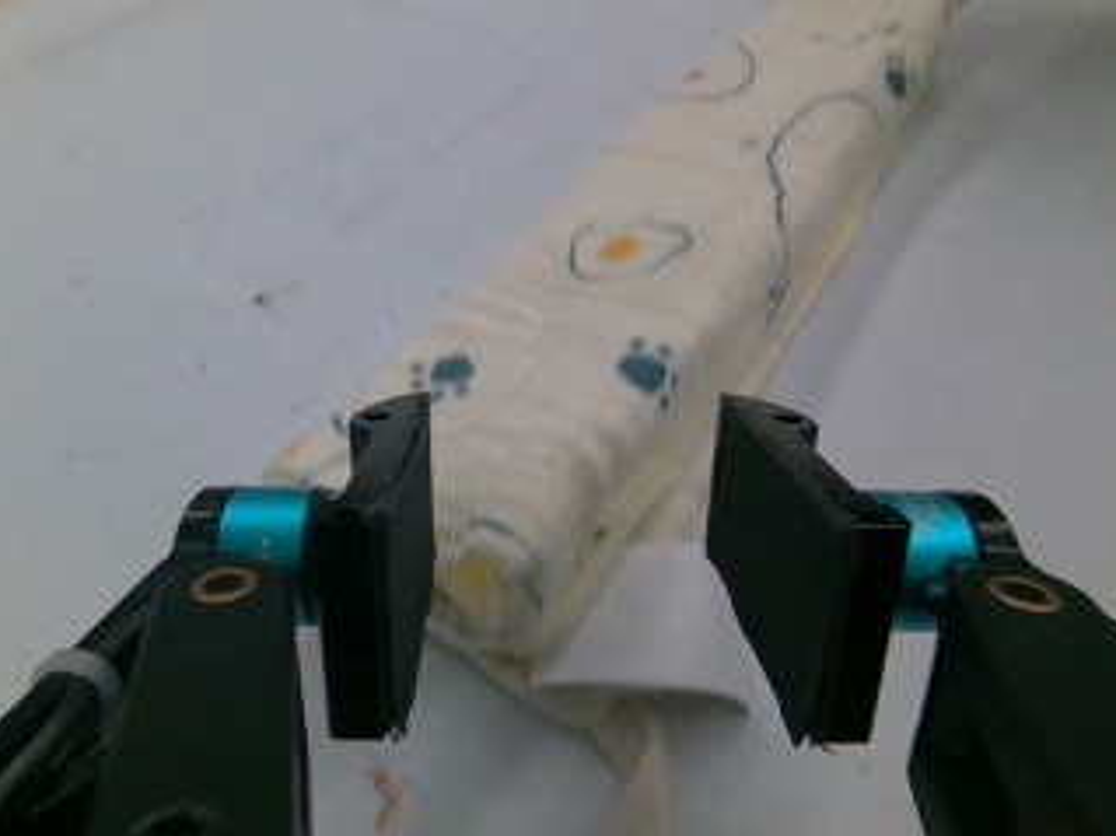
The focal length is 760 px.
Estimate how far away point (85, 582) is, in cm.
16.1
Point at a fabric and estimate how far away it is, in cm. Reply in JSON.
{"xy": [631, 313], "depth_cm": 17.7}
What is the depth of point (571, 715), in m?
0.142
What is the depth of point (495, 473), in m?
0.134
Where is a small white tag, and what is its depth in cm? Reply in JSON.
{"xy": [655, 638], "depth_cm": 14.5}
